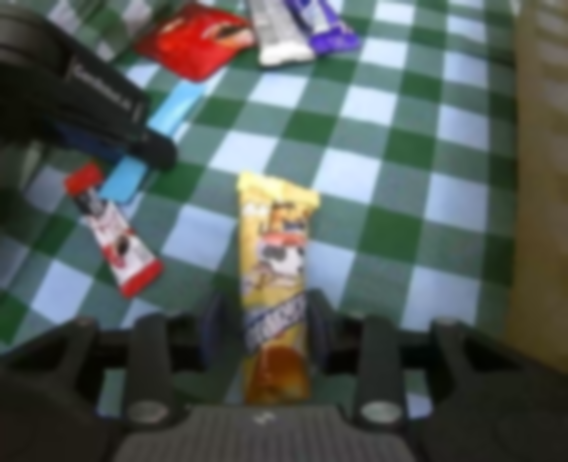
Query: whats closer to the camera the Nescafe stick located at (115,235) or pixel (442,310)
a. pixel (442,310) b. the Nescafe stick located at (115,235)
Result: a
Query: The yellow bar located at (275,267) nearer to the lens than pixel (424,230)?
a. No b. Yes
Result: b
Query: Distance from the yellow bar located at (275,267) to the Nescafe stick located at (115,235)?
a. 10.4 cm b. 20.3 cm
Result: a
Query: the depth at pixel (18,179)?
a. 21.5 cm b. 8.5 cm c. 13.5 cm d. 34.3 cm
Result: a
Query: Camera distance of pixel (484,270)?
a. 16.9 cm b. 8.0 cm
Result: a
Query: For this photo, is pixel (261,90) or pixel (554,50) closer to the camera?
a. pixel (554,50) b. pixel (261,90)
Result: a
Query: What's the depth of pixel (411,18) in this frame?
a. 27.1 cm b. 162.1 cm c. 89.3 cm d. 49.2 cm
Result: a
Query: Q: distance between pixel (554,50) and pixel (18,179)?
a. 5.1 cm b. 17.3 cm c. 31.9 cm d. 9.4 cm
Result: c
